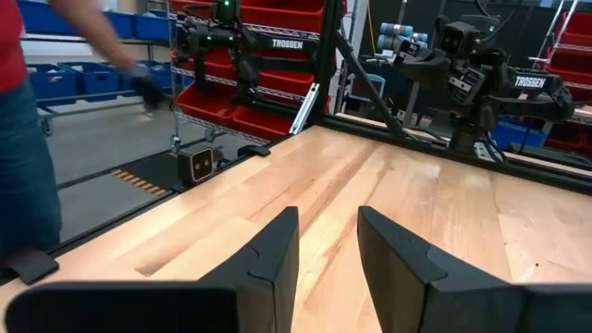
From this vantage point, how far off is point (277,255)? 0.069 m.
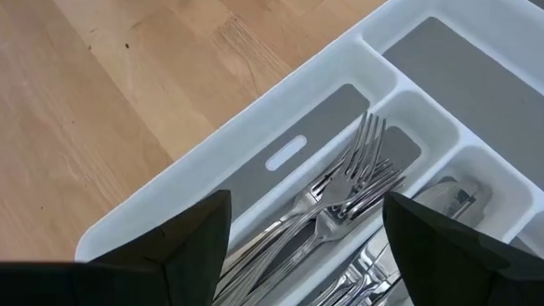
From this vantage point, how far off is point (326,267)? 0.200 m.
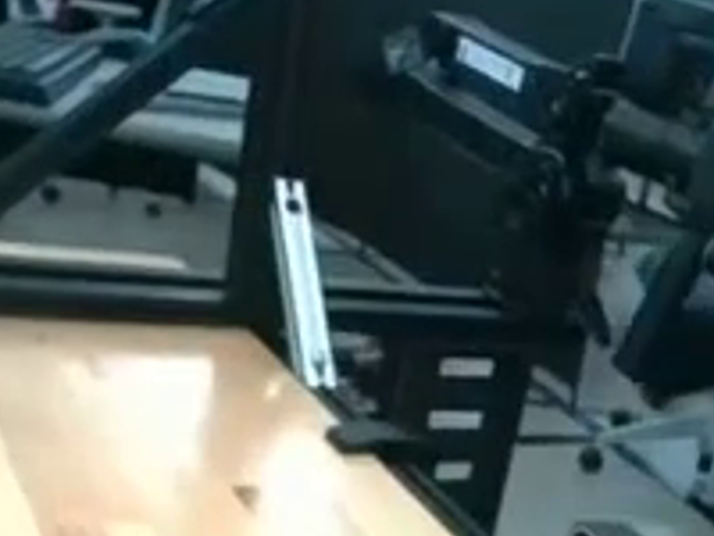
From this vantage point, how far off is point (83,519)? 0.487 m.
